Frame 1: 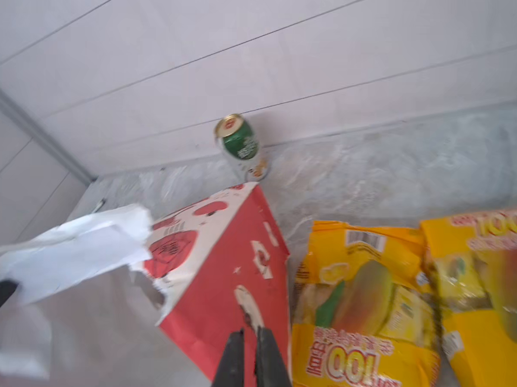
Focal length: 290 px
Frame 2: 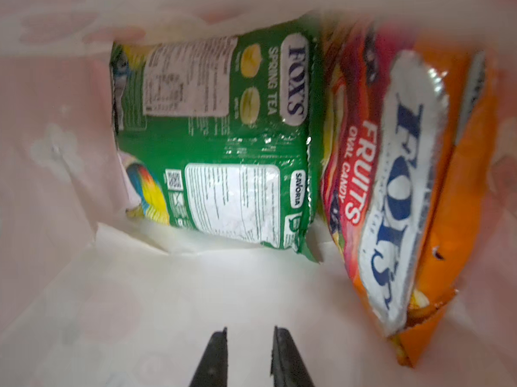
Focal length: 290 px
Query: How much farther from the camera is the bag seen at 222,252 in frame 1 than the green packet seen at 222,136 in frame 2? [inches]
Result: 2.9
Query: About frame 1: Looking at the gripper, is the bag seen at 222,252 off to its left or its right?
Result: left
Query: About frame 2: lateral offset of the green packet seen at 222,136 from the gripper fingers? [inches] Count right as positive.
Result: -0.5
